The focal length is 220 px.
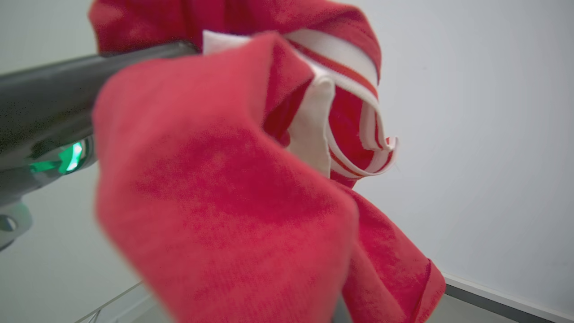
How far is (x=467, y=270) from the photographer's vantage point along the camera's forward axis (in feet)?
1.874

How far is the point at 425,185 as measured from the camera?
22.24 inches

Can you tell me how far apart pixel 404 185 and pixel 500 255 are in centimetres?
27.6

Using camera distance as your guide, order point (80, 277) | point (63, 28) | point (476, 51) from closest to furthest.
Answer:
point (476, 51) → point (63, 28) → point (80, 277)

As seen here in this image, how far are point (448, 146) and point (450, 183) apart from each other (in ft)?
0.310

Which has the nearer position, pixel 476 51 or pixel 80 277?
pixel 476 51

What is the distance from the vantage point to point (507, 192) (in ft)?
1.485

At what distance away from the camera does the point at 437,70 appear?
18.04 inches

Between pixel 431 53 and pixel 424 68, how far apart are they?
0.102 feet

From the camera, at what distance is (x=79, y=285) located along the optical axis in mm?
589

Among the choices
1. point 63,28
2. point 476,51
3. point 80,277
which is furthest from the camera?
point 80,277

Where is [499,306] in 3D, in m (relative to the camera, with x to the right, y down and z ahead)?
(0.566, 0.333, 0.534)

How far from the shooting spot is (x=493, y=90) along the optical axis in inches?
16.03

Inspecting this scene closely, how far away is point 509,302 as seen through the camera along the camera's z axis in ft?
1.707

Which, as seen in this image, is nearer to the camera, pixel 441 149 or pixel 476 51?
pixel 476 51

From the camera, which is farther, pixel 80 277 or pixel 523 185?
pixel 80 277

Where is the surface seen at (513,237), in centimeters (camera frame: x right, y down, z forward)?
(52.8, 13.4, 47.3)

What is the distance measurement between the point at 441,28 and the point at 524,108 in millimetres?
225

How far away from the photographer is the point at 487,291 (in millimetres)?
550

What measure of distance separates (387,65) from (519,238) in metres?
0.504

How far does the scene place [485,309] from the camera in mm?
540

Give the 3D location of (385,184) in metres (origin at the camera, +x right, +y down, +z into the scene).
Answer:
(0.298, 0.014, 0.641)

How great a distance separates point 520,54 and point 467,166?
23.3 cm
